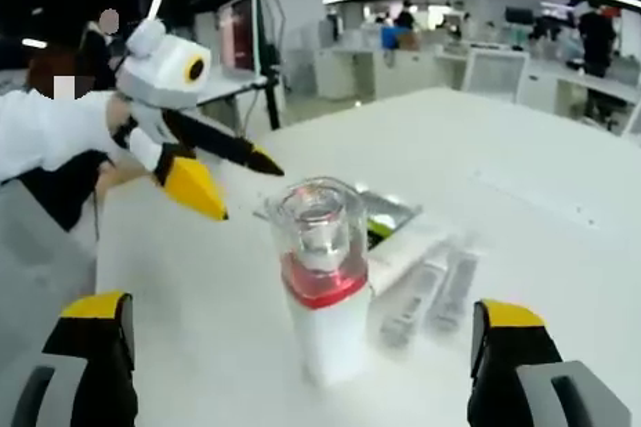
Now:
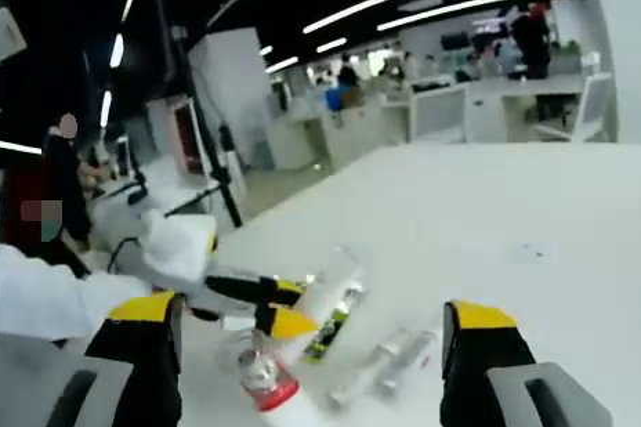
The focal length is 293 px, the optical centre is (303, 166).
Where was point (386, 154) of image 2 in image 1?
[440, 93]
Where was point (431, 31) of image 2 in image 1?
[497, 0]
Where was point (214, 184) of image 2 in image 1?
[262, 80]
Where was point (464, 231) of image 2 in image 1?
[519, 178]
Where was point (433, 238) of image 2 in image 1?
[487, 176]
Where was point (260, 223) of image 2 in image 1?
[299, 129]
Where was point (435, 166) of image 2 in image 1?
[491, 115]
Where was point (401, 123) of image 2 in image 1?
[453, 77]
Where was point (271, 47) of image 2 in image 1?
out of view
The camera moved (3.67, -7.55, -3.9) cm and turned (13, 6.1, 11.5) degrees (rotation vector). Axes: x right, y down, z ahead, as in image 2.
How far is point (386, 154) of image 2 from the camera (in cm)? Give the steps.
In image 1: (440, 93)
Lens distortion: too large to triangulate
Depth ≈ 109.6 cm
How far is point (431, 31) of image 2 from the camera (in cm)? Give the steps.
In image 1: (497, 0)
Lens distortion: too large to triangulate
Depth ≈ 439.6 cm
